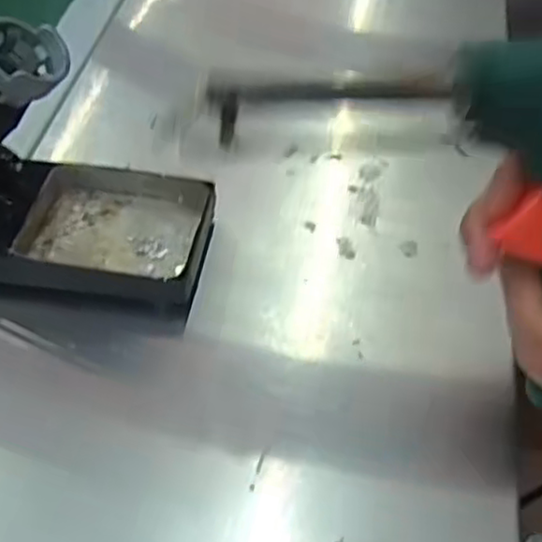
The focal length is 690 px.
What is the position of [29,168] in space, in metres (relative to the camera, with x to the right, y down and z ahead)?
(-0.140, -0.060, 0.400)

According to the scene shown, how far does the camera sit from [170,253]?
0.372 metres

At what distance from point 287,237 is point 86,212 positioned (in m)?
0.115

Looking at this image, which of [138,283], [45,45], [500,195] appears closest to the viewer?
[500,195]

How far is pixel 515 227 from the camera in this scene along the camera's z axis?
25.3 cm

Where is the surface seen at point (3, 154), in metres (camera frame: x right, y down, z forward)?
(-0.149, -0.065, 0.383)

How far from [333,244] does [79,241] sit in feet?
0.462

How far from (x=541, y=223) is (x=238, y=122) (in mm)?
115

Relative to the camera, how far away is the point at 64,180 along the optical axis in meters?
0.401

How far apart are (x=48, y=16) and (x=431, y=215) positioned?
0.964 meters

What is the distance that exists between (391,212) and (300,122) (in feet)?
0.560

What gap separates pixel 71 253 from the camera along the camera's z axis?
0.371m

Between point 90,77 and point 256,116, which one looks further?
point 90,77

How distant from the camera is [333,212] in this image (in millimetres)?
401

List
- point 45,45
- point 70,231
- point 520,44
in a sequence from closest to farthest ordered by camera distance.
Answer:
point 520,44
point 45,45
point 70,231

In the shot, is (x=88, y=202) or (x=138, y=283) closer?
(x=138, y=283)

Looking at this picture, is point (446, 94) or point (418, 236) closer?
point (446, 94)

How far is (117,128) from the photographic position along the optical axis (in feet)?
1.485

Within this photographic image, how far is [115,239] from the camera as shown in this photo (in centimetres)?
37.8

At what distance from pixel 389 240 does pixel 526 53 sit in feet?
0.572

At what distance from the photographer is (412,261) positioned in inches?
15.01

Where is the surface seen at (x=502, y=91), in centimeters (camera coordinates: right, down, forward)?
(7.6, -5.9, 22.9)

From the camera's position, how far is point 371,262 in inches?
15.05
